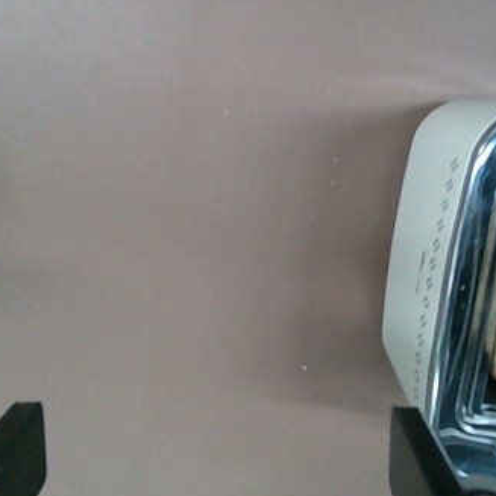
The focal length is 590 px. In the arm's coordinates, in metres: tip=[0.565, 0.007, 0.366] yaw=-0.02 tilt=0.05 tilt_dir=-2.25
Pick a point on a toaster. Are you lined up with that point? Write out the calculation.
Toaster: at (439, 251)
Going straight down, the gripper lands at: (257, 210)
Gap right in the image ≈ 0.120 m
Gap up in the image ≈ -0.004 m
Image right, in the arm's axes = (cos(yaw), sin(yaw)) = (cos(-0.02), sin(-0.02)) = (1.000, -0.020)
Image up, in the arm's axes = (-sin(yaw), cos(yaw)) = (0.020, 1.000)
Move = gap right · image right + gap up · image up = 0.120 · (1.000, -0.020) + (-0.004) · (0.020, 1.000) = (0.120, -0.006) m
New position = tip + move = (0.565, 0.007) + (0.120, -0.006) = (0.685, 0.001) m
Distance to move = √(0.120² + (-0.006)²) = 0.120 m
Lined up (within 0.02 m)? 0.120 ≥ 0.02, so no
